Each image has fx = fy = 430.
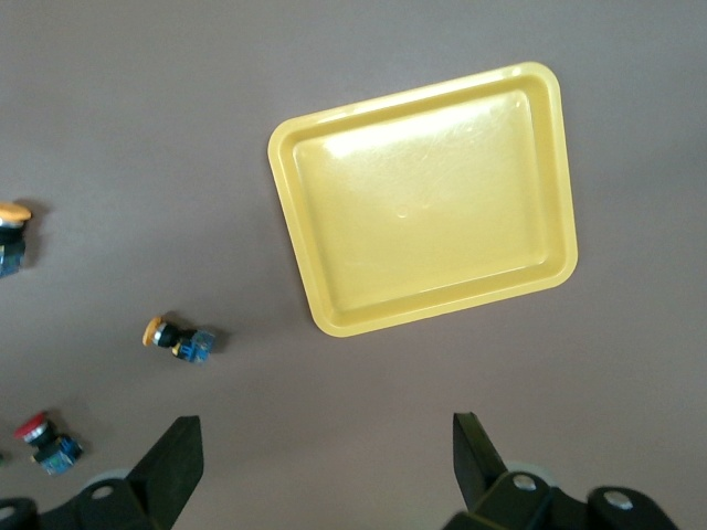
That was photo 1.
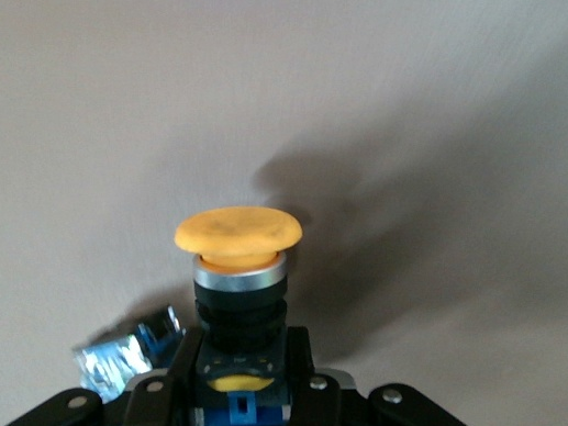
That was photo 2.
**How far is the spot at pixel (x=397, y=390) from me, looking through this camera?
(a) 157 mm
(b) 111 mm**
(b) 111 mm

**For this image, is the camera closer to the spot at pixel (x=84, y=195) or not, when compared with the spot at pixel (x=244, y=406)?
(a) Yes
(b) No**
(b) No

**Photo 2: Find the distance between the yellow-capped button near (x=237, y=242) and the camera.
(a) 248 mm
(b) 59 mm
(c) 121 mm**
(c) 121 mm

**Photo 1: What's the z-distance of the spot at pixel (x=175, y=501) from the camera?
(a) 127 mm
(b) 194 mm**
(a) 127 mm

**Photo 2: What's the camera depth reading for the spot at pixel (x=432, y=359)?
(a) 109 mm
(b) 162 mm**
(b) 162 mm

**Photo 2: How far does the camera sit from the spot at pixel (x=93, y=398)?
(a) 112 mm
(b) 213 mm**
(a) 112 mm

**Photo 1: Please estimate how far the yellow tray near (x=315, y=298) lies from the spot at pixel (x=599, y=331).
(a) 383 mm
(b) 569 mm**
(a) 383 mm

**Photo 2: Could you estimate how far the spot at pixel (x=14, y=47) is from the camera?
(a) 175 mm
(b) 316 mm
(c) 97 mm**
(a) 175 mm

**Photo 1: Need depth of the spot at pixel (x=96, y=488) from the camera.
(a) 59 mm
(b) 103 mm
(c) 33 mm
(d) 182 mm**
(b) 103 mm

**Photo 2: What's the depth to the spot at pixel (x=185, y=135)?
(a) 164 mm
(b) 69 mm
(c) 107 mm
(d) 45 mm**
(a) 164 mm

